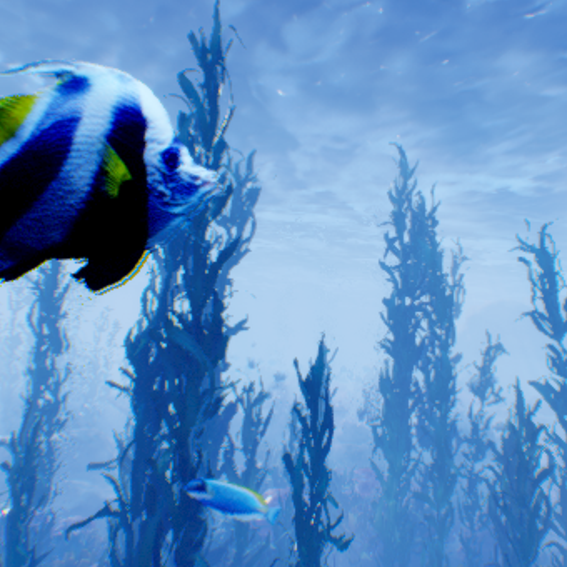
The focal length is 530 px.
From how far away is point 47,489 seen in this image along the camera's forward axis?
10384 millimetres

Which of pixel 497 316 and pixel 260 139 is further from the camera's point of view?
pixel 497 316

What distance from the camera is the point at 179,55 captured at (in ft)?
49.0

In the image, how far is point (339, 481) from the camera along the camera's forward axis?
1441cm

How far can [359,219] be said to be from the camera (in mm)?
31792

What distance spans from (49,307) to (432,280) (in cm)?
722

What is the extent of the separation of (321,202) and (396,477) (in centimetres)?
2020

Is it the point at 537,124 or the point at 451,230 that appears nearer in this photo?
the point at 537,124

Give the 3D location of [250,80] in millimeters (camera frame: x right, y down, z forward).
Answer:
(-862, -6022, 15918)

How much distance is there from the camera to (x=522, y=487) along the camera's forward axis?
7.47m

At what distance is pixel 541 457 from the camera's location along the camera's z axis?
2374 centimetres

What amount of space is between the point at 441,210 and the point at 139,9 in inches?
777

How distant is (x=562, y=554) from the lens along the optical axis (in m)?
8.86

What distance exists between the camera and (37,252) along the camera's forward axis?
977mm

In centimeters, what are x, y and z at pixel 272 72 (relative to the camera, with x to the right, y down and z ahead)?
(-22, -605, 1528)

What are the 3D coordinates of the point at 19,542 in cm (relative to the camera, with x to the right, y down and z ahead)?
(-314, 314, 702)

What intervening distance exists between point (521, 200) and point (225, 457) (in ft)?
71.0

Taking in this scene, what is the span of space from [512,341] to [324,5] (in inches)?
1184

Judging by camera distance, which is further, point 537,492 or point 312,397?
point 537,492

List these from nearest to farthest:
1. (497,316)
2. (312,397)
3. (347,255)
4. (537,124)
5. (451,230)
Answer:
(312,397)
(537,124)
(451,230)
(497,316)
(347,255)

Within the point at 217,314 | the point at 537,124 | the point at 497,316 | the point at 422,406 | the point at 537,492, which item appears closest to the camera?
the point at 217,314

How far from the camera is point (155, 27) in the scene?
539 inches

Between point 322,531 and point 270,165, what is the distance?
62.5 feet
